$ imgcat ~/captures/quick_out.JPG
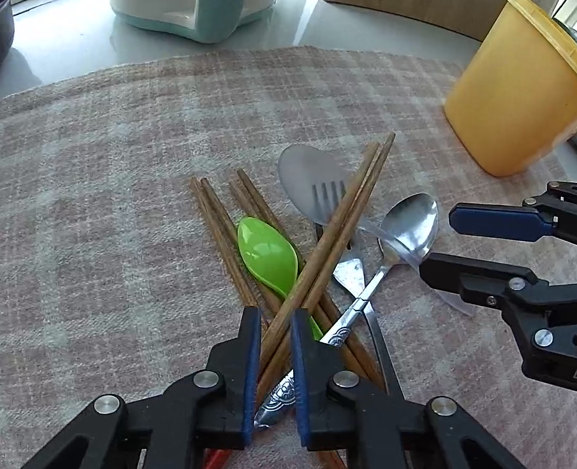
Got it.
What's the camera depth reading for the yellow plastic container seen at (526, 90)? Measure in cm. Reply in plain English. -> The depth is 17.0 centimetres.
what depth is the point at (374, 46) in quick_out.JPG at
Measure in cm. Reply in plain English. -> Maybe 29.3 centimetres.
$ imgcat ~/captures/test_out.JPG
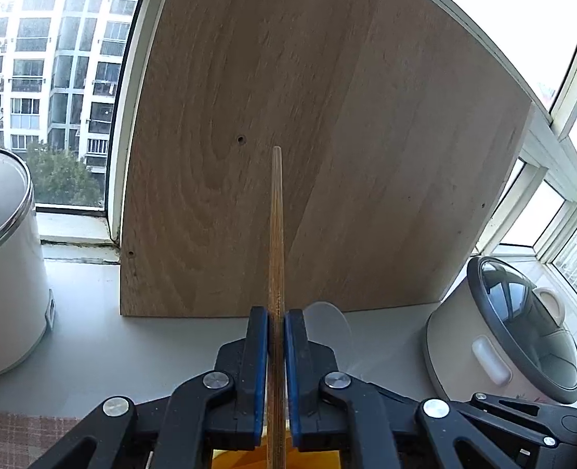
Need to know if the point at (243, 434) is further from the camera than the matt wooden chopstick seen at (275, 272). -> no
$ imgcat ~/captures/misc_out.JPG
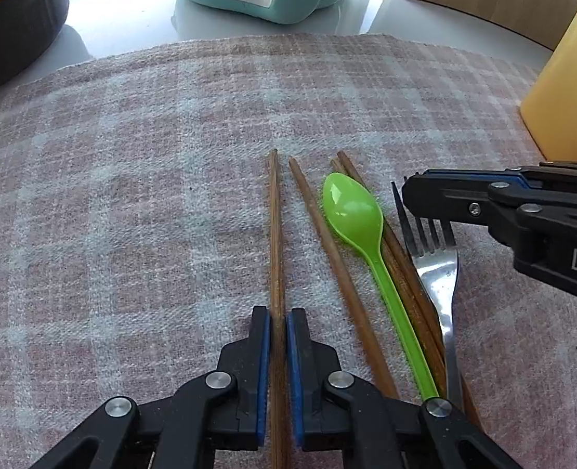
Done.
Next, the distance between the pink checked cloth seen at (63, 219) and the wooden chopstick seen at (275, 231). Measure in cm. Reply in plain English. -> About 10.6 centimetres apart.
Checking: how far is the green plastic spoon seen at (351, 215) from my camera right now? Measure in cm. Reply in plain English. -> Approximately 14.2 centimetres.
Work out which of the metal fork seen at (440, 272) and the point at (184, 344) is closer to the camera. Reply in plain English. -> The point at (184, 344) is closer.
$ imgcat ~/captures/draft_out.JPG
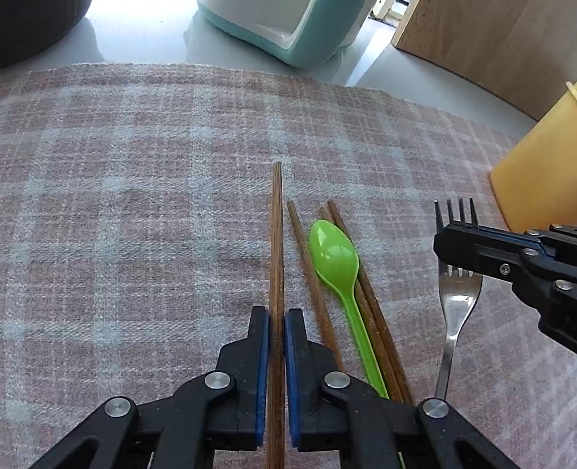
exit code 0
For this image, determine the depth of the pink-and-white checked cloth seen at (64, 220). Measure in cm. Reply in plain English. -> 13.4 centimetres from the camera.
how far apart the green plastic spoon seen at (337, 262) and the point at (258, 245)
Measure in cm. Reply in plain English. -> The distance is about 4.2 centimetres.
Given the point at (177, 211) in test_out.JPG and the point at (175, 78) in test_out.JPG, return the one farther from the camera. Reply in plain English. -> The point at (177, 211) in test_out.JPG is deeper.
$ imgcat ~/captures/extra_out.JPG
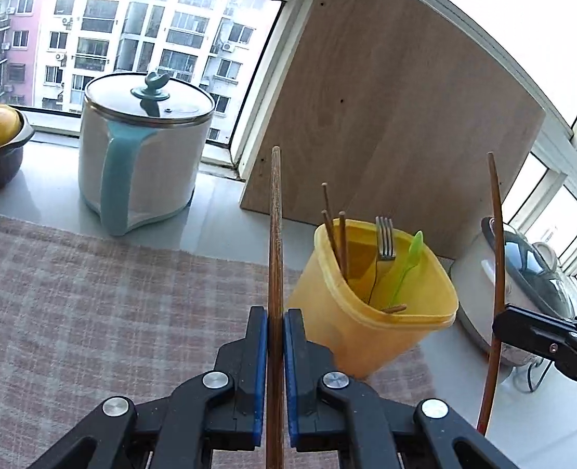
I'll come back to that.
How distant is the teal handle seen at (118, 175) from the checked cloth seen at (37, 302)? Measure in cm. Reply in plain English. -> Around 15.6 centimetres, point to point.
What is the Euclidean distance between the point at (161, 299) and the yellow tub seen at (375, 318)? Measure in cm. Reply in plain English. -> Estimated: 22.0 centimetres.
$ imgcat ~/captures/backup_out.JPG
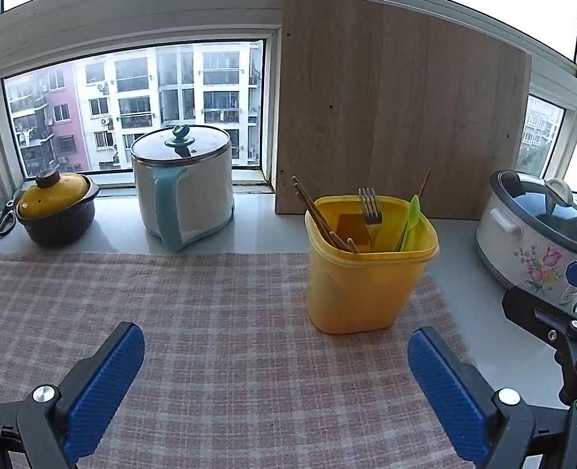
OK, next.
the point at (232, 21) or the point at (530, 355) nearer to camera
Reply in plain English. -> The point at (530, 355) is in front.
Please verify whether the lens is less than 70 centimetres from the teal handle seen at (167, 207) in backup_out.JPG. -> yes
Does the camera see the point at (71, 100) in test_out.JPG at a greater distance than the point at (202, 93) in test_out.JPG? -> yes
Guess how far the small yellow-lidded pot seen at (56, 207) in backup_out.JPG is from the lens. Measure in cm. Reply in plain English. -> Depth: 43.9 centimetres.
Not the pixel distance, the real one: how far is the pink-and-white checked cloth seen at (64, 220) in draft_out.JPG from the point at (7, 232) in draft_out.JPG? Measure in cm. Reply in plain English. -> Approximately 3.6 centimetres.
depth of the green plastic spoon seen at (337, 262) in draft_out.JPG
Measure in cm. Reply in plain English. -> 16.7 centimetres from the camera.
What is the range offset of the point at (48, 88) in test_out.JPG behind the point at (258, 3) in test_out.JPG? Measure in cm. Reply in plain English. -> Estimated 5.2 centimetres.
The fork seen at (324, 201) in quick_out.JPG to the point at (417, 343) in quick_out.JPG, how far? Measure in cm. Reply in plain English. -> My estimate is 9.7 centimetres.
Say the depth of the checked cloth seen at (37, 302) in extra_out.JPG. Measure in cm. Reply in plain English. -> 24.3 centimetres from the camera.
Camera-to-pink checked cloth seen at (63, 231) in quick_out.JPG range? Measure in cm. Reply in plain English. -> Maybe 14.0 centimetres.
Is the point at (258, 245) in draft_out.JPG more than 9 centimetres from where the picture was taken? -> yes
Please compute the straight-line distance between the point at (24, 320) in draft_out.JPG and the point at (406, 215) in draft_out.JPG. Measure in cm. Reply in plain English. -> approx 23.6 centimetres
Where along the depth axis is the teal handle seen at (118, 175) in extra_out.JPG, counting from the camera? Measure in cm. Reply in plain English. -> The teal handle seen at (118, 175) in extra_out.JPG sits about 27.6 centimetres away.
